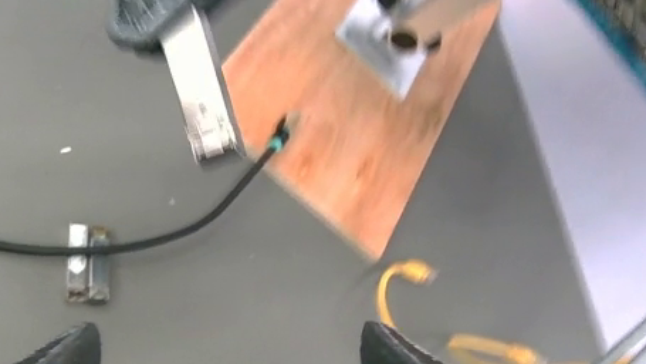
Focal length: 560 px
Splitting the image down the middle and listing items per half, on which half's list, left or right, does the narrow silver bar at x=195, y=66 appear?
left

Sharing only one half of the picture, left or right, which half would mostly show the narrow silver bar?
left

